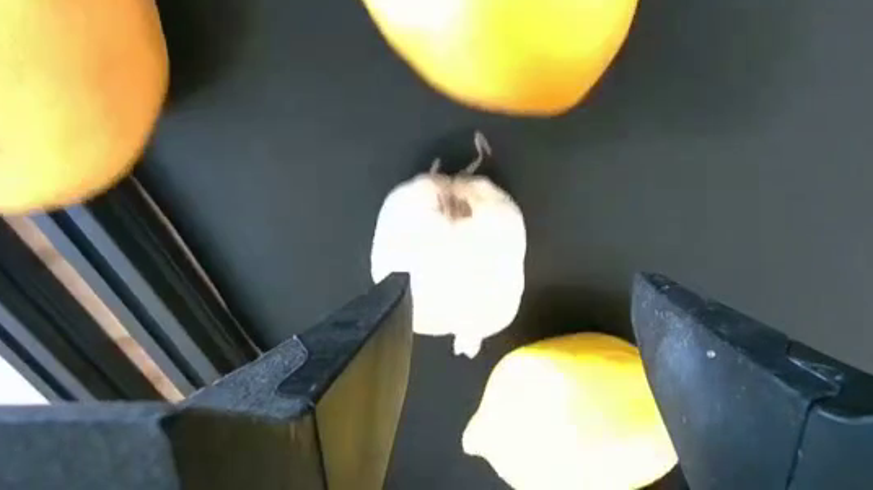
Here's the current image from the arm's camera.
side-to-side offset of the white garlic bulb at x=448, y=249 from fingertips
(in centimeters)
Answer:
1.7 centimeters to the left
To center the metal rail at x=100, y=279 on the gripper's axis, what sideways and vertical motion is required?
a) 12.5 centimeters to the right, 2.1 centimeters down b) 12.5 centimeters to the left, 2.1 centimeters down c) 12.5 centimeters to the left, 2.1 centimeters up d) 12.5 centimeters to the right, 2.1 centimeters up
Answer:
b)
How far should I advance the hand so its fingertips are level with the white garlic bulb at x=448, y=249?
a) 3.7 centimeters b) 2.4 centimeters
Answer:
b)
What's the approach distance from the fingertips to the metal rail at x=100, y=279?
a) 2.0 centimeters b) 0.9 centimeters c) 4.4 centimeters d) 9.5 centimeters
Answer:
c)
